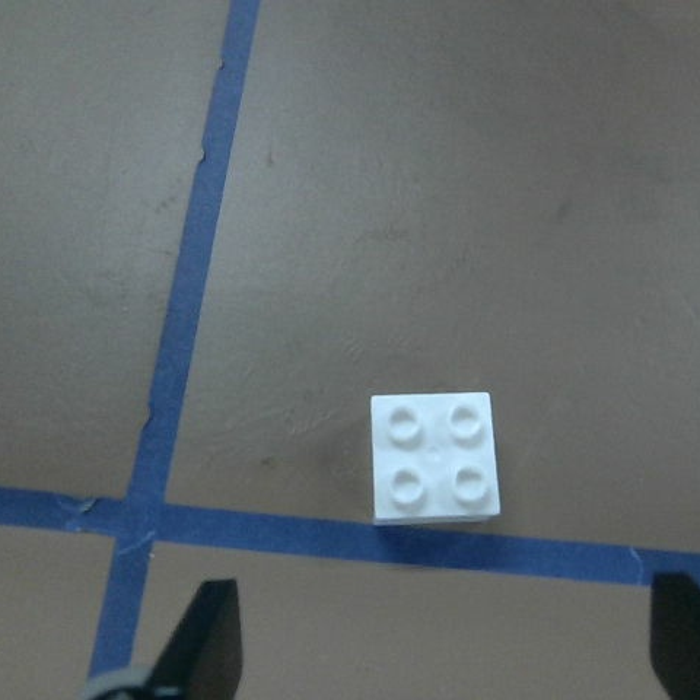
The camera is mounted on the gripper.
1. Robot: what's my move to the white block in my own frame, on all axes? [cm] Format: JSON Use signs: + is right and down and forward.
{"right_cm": -0.1, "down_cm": -2.5, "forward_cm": 1.4}
